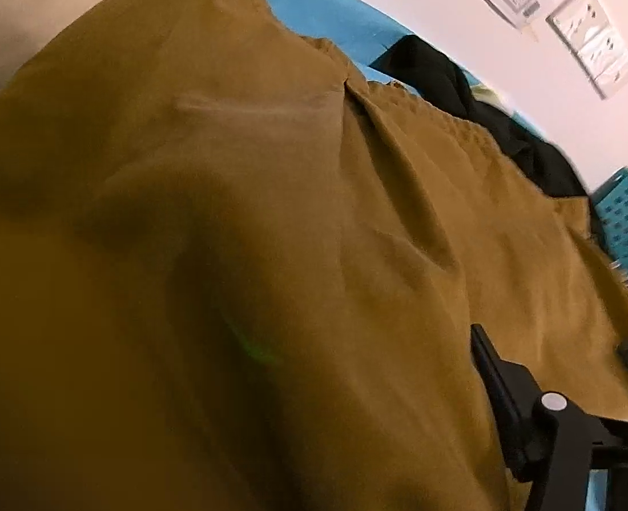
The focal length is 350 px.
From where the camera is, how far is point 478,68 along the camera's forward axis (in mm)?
371

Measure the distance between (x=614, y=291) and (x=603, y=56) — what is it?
0.410 m

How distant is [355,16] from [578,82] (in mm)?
376

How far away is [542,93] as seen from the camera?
403 millimetres

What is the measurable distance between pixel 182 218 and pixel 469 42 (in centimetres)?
41.9

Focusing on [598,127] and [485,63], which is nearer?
[485,63]

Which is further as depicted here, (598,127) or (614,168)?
(614,168)

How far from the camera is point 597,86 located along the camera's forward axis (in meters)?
0.381

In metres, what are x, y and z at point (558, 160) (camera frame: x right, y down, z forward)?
(0.305, -0.119, 0.353)

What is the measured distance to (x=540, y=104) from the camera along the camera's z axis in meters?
0.423

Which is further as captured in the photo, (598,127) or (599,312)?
(598,127)

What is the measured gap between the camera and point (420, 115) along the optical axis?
0.190m

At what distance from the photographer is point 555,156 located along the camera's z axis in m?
0.352

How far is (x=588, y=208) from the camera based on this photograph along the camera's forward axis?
355 mm

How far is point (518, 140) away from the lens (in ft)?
1.103

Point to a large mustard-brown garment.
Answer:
[229, 222]

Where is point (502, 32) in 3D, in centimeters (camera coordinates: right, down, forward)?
(22.1, -27.4, 32.0)

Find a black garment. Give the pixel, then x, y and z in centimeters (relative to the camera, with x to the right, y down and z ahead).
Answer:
[480,109], at (16.7, -15.0, 30.8)

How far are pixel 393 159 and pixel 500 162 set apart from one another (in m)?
0.144
